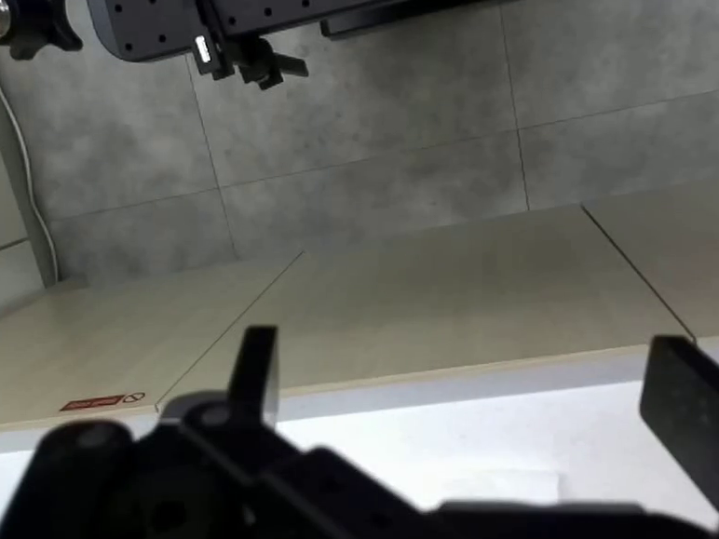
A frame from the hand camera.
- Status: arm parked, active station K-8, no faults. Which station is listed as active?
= The active station is K-8.
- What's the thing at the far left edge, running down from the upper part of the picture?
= a thin whitish cable
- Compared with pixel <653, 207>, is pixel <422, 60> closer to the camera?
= nope
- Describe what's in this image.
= A wrist or gripper camera view shows dark, blurry gripper parts over a white surface, with light wood-look panels, a grey tiled area and some black hardware beyond.
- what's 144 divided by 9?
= 16
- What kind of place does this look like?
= It looks like an indoor workspace with grey tiles and pale wood-look panels.
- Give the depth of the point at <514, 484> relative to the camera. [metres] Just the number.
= 0.5
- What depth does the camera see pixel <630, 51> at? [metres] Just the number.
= 1.2
